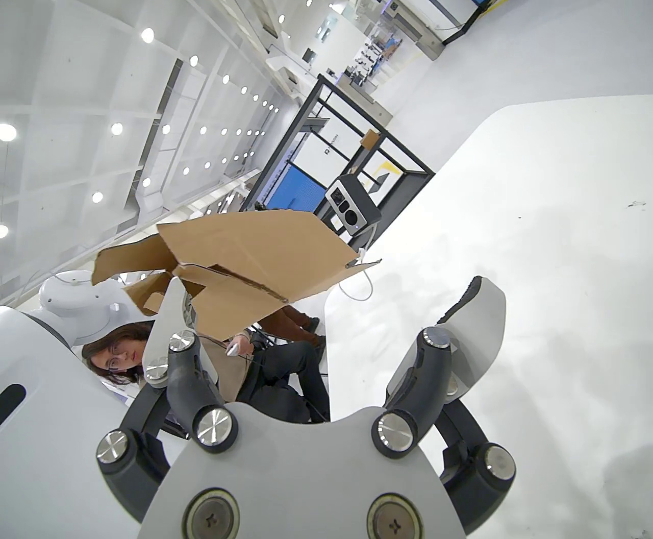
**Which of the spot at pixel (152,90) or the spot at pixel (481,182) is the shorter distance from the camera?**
spot at pixel (481,182)

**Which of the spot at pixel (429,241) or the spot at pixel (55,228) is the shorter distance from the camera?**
spot at pixel (429,241)

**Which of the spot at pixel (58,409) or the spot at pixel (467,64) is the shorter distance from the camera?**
spot at pixel (58,409)

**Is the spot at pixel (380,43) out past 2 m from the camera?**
yes

